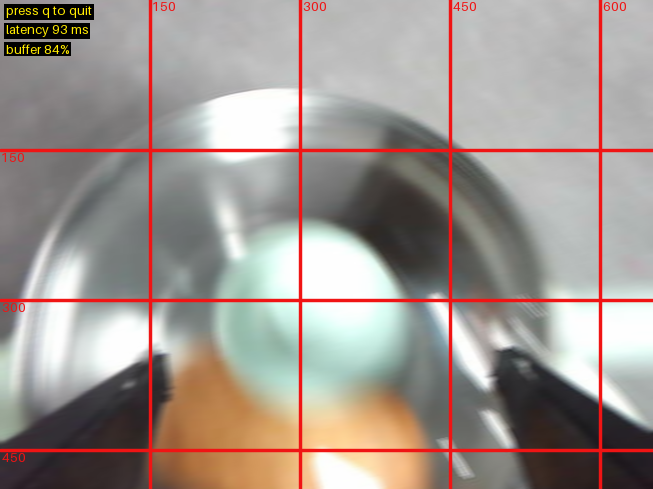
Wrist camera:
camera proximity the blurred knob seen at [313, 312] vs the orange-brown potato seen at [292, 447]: blurred knob
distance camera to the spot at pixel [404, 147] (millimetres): 189
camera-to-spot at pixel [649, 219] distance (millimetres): 356
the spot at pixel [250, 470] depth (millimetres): 160
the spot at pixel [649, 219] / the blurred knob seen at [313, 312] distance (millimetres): 307
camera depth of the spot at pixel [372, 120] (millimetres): 188
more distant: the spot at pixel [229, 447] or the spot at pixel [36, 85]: spot at pixel [36, 85]
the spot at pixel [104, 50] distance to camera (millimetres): 347
